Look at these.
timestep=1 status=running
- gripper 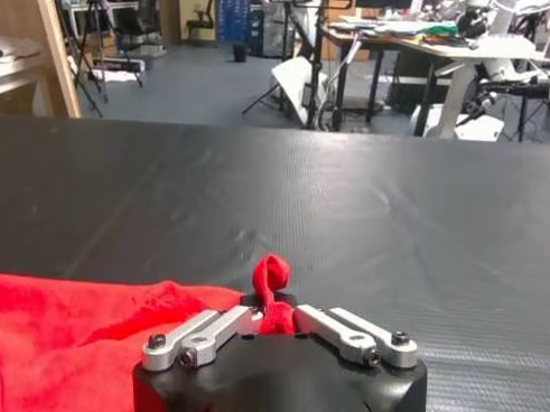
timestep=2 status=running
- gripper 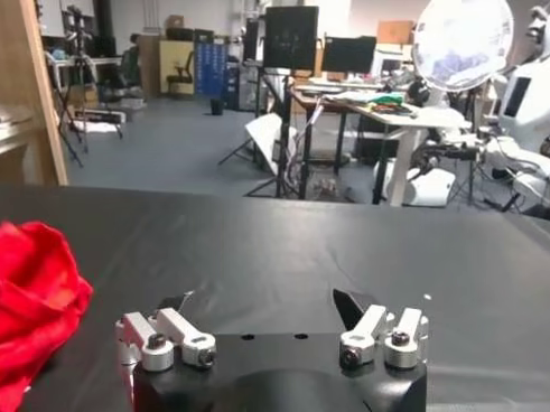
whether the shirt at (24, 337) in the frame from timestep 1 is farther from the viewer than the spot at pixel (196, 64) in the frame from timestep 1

No

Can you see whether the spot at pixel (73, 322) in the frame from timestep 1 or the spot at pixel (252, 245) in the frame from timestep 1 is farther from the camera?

spot at pixel (252, 245) in the frame from timestep 1

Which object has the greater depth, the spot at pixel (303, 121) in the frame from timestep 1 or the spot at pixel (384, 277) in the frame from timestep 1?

spot at pixel (303, 121) in the frame from timestep 1

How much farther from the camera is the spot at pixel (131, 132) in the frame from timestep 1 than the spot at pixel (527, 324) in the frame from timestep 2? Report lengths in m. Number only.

0.095

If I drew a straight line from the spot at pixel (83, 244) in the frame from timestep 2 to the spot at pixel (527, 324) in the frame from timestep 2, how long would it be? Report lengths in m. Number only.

0.496

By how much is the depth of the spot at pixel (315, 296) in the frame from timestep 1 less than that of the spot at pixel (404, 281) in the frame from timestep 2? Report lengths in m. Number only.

0.190

